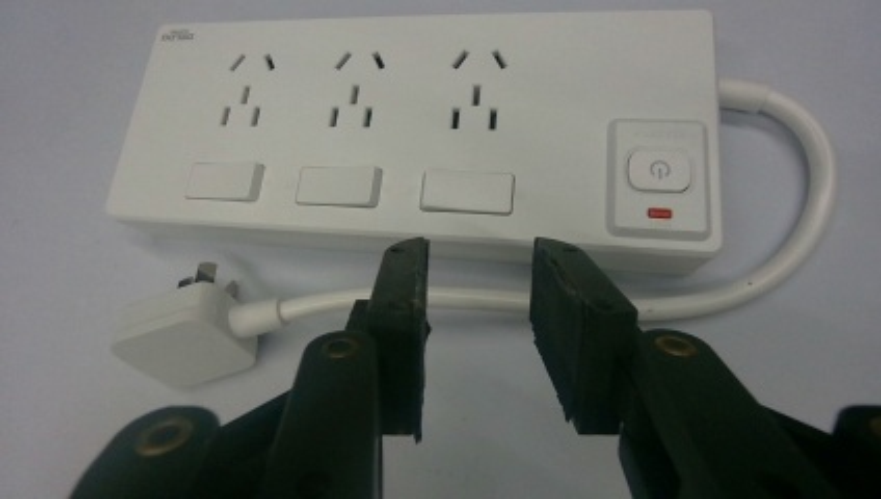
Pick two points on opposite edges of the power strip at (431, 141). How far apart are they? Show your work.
Physical span ≈ 20.9 cm
Opposite edges: (125, 141), (717, 141)
Span in the image = 717 - 125 = 592 px
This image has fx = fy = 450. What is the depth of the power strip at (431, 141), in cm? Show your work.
Depth = focal length × physical span / span in the image = 450 × 20.9 / 592 = 15.9 cm
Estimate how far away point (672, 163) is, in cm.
13.4
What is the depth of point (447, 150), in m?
0.150
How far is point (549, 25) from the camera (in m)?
0.155
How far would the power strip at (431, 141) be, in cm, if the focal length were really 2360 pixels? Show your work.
Depth = focal length × physical span / span in the image = 2360 × 20.9 / 592 = 83.3 cm
